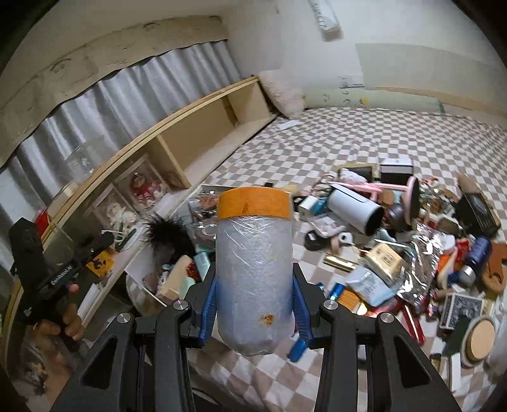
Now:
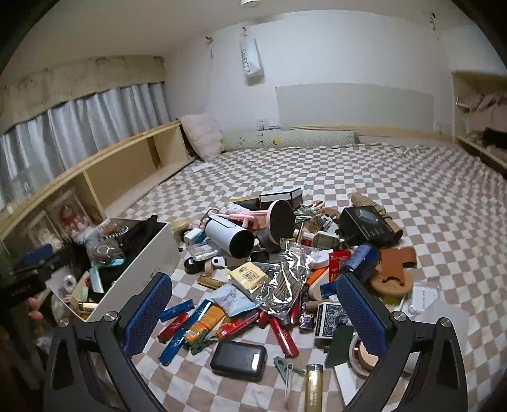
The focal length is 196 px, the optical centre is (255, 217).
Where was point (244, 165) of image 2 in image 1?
[336, 125]
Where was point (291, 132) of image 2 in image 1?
[377, 92]
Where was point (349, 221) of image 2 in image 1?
[468, 209]
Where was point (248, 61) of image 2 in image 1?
[323, 16]
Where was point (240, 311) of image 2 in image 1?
[383, 299]
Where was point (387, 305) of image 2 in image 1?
[488, 300]
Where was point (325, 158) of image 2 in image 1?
[418, 125]
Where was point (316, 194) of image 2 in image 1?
[423, 167]
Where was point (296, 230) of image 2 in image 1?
[422, 210]
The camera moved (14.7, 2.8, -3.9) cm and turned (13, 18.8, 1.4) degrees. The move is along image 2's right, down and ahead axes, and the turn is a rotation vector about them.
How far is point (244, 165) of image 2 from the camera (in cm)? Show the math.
Same point in image 1: (336, 125)
Lens distortion: too large to triangulate
Estimated depth: about 100.9 cm
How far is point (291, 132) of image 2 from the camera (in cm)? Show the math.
Same point in image 1: (377, 92)
Lens distortion: too large to triangulate
Estimated depth: about 117.3 cm
